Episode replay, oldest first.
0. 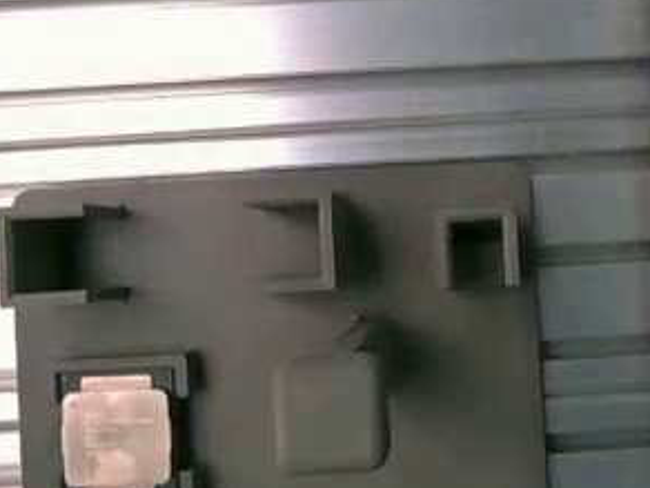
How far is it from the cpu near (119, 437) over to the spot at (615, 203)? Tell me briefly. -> The distance is about 226 millimeters.
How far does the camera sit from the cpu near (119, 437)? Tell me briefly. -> It's 374 millimeters away.
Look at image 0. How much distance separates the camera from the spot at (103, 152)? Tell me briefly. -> The depth is 398 millimeters.
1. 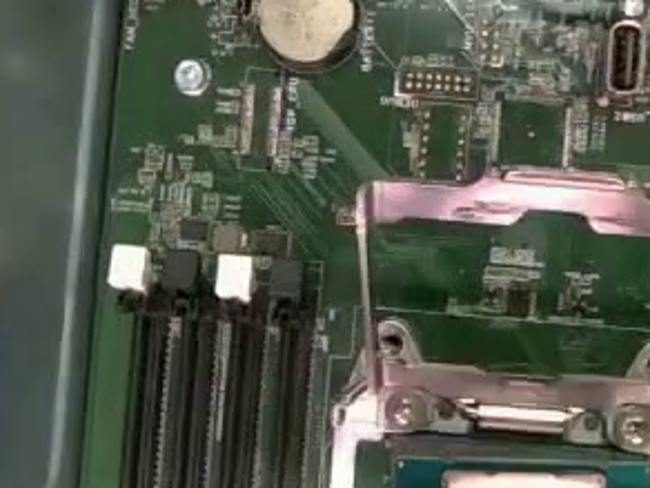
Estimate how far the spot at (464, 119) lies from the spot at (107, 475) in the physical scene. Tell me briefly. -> It comes to 112 millimeters.
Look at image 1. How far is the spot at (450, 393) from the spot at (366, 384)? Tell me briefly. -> They're about 25 millimeters apart.
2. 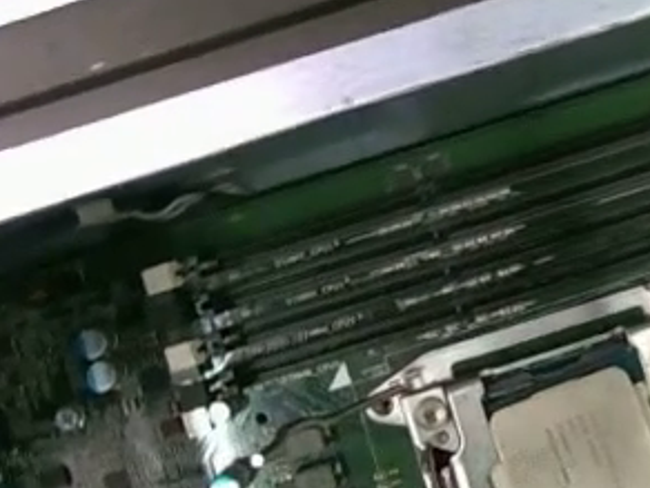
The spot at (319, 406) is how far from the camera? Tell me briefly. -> I'd estimate 241 millimeters.
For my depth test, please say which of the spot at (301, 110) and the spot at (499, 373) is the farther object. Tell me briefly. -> The spot at (499, 373) is the farther one.
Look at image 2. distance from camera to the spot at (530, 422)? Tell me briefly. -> Around 223 millimeters.
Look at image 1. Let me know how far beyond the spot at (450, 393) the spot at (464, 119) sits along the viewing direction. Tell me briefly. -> The spot at (464, 119) sits 30 millimeters further back.
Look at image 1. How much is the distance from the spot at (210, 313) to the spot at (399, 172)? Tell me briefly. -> The distance is about 51 millimeters.
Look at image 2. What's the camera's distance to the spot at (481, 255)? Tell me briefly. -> Its depth is about 230 millimeters.
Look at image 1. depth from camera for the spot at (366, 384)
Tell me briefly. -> Around 184 millimeters.
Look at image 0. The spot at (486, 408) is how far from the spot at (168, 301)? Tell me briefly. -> I'd say 141 millimeters.
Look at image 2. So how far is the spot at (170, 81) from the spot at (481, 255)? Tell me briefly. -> Just about 152 millimeters.
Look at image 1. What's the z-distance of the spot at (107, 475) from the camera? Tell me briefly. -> Around 208 millimeters.
